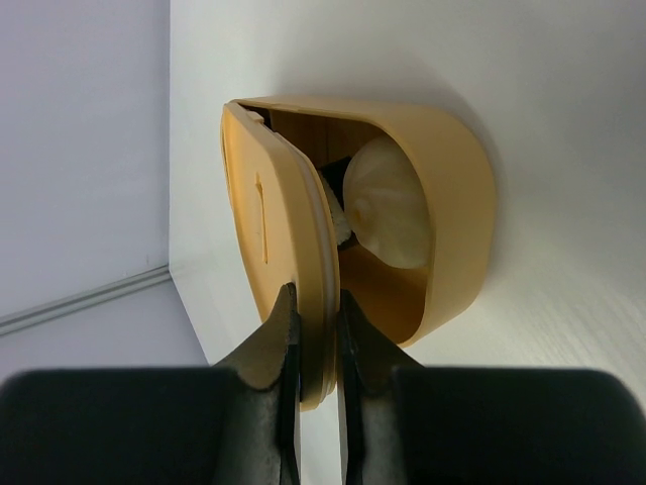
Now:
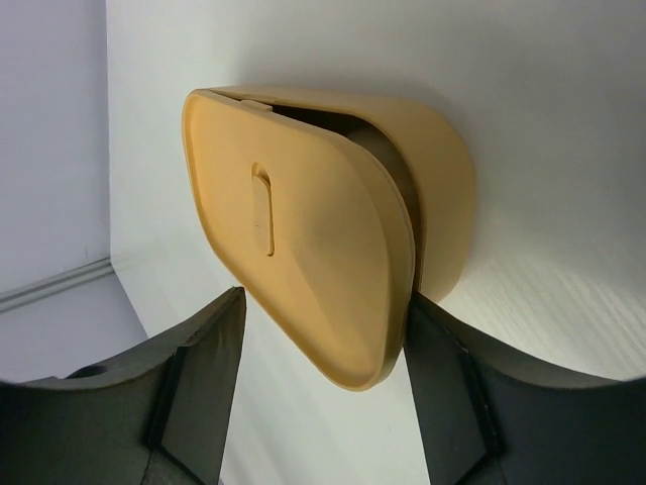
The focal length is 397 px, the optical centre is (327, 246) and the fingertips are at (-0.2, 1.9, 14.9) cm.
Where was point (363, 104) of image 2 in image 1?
[382, 112]
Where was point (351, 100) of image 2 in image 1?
[372, 108]
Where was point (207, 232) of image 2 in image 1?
[240, 242]
